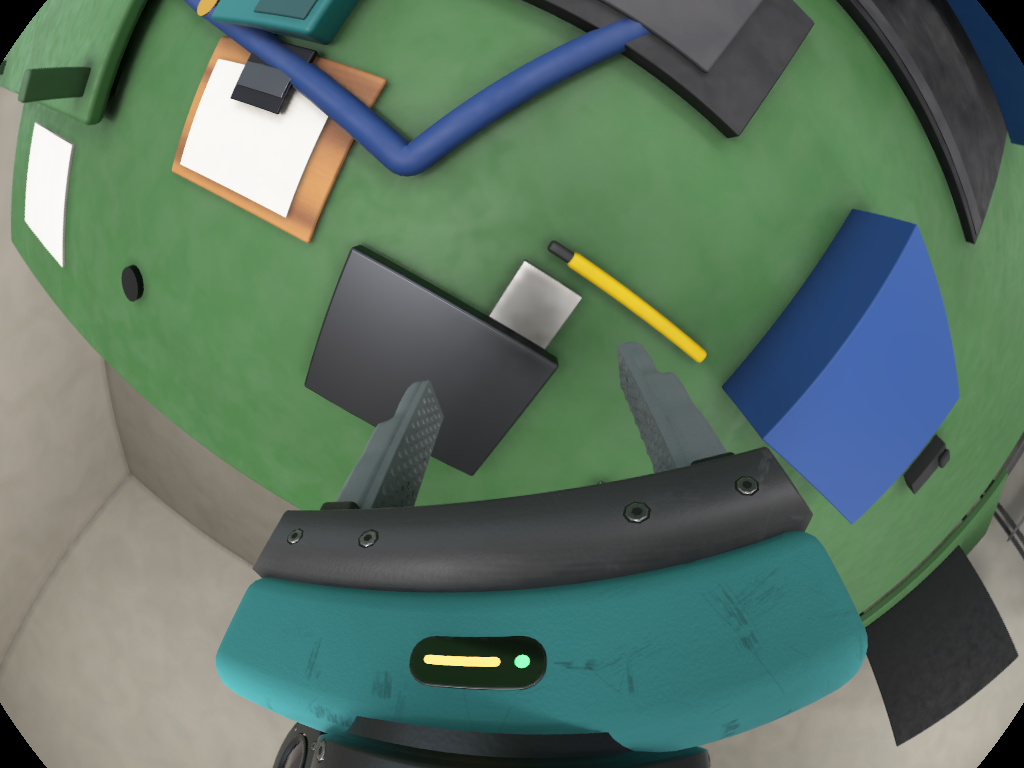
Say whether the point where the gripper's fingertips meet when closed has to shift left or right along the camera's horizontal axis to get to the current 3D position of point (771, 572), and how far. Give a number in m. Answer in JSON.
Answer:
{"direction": "right", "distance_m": 0.031}

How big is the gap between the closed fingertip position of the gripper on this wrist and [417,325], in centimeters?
13.8

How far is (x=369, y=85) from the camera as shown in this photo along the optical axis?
0.18 m

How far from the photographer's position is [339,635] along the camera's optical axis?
4.4cm

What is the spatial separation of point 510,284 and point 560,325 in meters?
0.05

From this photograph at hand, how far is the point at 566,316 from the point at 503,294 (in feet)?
0.16

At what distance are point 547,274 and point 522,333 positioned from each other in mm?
48

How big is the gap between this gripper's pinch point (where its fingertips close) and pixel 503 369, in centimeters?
12.4

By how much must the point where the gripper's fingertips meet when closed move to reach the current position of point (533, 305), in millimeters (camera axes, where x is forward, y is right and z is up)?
(105, 10, 56)

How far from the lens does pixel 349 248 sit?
24.7 cm

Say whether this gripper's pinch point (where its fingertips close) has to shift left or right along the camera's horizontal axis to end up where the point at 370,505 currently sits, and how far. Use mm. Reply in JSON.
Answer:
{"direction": "left", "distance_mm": 45}

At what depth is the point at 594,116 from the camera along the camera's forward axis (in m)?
0.20

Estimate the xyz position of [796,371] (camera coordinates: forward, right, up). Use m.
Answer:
(0.216, 0.215, 0.009)

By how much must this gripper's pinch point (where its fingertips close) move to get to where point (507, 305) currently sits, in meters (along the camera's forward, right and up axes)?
(0.106, -0.009, 0.056)

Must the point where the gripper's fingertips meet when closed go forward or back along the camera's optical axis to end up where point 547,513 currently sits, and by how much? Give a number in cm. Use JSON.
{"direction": "back", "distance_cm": 9.2}

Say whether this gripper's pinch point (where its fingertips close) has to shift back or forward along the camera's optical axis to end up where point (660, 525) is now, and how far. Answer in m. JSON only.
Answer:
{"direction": "back", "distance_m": 0.101}

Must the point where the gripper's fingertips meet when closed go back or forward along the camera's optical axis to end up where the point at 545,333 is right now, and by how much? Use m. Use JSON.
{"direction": "forward", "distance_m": 0.115}

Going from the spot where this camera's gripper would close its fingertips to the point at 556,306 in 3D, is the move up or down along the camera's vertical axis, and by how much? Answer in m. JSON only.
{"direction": "up", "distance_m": 0.055}

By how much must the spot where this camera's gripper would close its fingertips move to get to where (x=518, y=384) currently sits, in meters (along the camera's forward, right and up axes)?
(0.129, -0.001, -0.001)

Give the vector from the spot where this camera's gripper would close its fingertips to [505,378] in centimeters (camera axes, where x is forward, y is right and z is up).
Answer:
(12.7, -1.1, 0.4)
